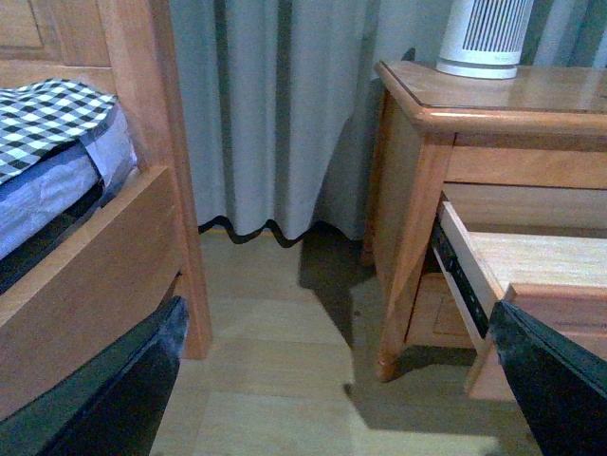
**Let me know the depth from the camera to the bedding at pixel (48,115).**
I'd say 36.6 cm.

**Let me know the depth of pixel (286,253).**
I'd say 103.2 cm.

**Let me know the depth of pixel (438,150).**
I'd say 44.3 cm.

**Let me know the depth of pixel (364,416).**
I'd say 61.9 cm.

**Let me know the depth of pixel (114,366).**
I'd say 7.2 cm.

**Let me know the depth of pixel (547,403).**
I'd say 8.0 cm.

